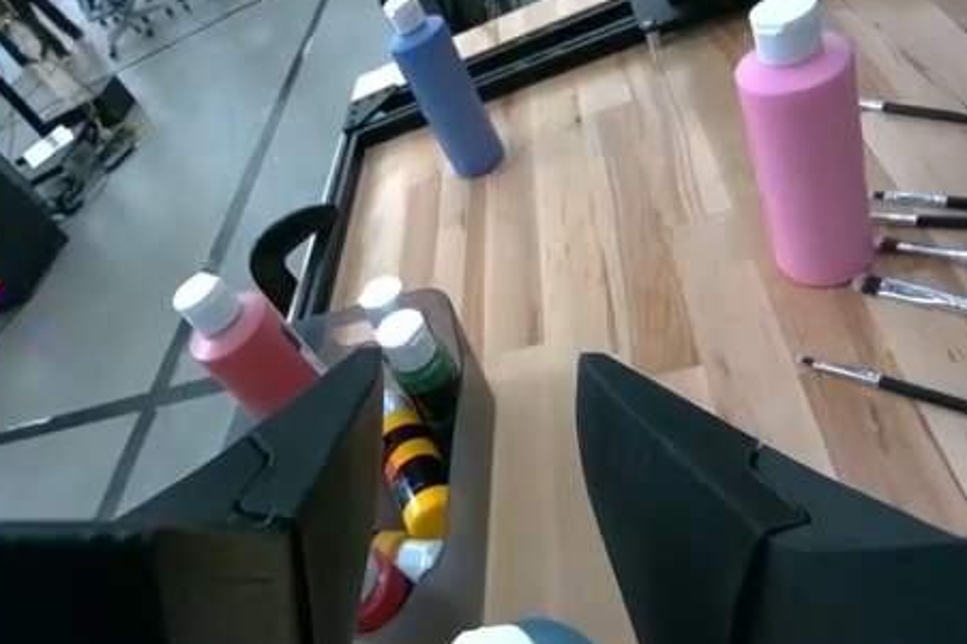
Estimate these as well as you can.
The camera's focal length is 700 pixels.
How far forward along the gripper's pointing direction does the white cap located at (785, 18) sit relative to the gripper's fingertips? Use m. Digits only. 0.224
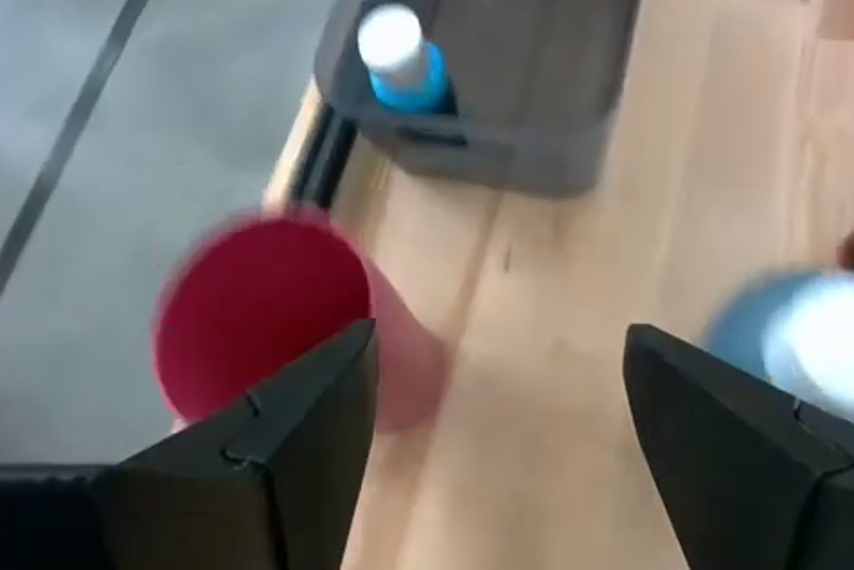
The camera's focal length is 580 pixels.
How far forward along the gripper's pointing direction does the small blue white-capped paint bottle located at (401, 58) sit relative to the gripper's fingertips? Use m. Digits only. 0.157
